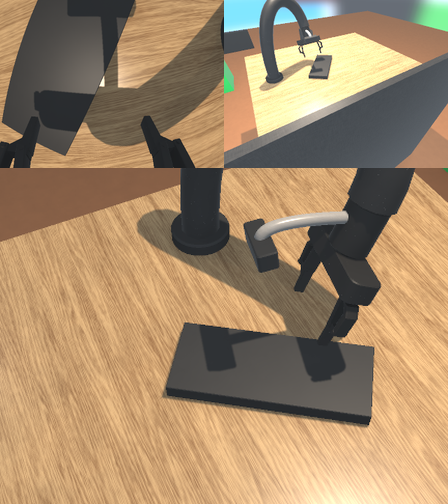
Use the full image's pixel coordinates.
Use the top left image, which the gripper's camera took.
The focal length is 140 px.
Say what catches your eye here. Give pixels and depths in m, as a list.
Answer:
- box [68, 47]: 0.146 m

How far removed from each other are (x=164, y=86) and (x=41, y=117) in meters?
0.162

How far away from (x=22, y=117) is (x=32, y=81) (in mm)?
54

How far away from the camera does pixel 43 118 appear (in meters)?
0.162

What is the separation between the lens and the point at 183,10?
0.165 m

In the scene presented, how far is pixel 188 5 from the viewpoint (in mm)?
164

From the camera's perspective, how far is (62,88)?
0.508 feet

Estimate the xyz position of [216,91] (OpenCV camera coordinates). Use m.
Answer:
(0.173, 0.016, 0.195)

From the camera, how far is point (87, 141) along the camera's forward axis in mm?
196

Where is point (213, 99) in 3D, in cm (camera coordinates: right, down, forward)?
(16.8, 2.9, 19.8)

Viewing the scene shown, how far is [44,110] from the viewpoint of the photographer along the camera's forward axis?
16.0cm

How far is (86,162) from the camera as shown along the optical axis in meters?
0.205

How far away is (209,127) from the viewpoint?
0.686 ft

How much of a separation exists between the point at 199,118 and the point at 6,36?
31.5 cm
